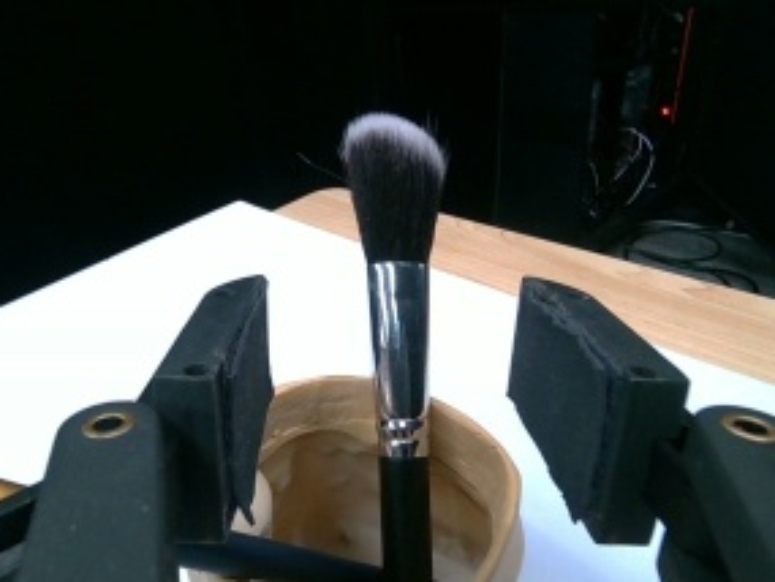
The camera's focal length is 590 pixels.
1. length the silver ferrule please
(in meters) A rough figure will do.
0.04 m
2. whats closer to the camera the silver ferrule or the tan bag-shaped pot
the silver ferrule
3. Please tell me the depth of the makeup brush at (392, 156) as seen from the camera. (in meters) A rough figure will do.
0.10 m
